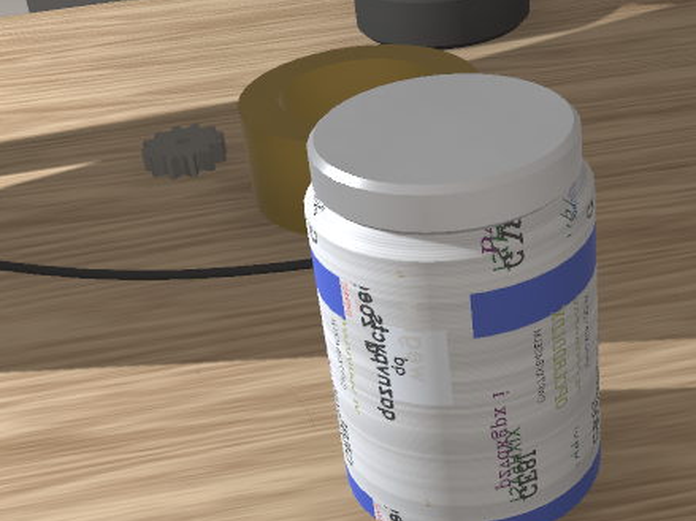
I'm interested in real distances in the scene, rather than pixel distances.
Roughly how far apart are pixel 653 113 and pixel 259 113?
209mm

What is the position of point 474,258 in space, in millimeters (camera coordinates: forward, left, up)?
(327, -33, 0)

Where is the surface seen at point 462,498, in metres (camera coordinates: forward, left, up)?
(0.368, -0.034, -0.071)

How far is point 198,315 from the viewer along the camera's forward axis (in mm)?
524

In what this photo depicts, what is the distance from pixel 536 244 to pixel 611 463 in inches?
4.47

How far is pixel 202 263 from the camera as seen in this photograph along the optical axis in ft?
1.842

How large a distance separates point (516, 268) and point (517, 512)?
0.085 m

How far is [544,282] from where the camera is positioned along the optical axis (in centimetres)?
33.8

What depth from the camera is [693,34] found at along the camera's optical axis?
28.68 inches

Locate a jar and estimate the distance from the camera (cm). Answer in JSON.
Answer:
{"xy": [458, 303], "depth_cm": 33.3}

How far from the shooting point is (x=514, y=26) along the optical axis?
0.760 m

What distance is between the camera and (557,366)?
1.162 feet

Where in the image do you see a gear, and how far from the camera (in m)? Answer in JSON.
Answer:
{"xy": [184, 151], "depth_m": 0.641}

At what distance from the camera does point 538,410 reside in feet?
1.172

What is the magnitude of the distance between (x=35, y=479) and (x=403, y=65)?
279 millimetres

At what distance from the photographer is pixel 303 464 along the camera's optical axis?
1.413 ft
